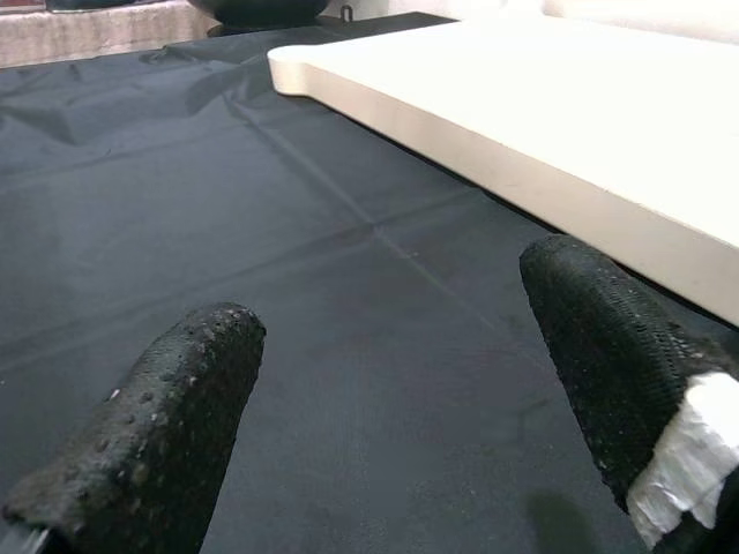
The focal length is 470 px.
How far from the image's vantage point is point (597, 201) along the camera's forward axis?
0.817 ft

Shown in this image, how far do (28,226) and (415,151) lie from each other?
271 millimetres

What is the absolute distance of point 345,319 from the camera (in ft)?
0.745

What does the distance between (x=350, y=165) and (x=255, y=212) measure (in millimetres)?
88

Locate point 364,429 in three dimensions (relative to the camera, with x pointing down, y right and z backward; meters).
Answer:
(0.059, -0.005, -0.179)

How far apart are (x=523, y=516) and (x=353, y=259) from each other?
155 mm

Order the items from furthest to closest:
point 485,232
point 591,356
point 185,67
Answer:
point 185,67 > point 485,232 > point 591,356

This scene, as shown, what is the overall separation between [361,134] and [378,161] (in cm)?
5.6

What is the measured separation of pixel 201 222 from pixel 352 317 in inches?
5.27

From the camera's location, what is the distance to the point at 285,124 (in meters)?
0.419

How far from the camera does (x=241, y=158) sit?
36.8cm

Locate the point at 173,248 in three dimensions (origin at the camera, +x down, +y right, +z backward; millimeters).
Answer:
(-15, -120, -276)

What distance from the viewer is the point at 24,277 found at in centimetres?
25.3

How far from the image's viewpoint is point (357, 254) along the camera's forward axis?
0.882ft

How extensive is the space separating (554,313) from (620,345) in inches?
0.75

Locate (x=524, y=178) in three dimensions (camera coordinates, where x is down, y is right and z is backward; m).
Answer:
(-0.058, 0.088, -0.286)

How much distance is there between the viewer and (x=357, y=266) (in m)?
0.260

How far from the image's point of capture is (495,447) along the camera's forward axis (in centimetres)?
17.1

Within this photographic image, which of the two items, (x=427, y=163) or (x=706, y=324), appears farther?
(x=427, y=163)

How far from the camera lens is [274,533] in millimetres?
149

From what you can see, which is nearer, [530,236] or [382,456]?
[382,456]

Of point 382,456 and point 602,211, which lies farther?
point 602,211

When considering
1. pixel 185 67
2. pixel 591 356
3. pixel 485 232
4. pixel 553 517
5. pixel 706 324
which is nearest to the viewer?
pixel 591 356
